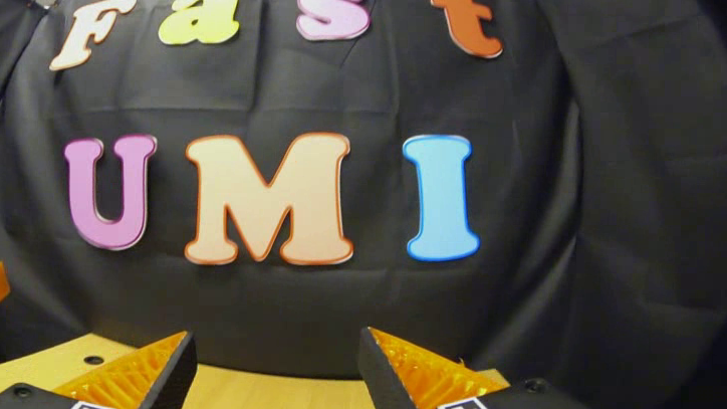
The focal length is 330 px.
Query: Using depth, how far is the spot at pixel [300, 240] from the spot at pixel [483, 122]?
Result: 0.589 m
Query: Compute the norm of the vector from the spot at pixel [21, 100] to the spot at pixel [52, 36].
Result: 0.260 m
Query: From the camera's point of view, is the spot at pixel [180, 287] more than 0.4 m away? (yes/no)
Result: yes
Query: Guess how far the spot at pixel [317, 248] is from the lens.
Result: 0.704 m
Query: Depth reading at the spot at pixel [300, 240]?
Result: 0.700 m
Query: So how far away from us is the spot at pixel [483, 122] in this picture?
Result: 0.809 m
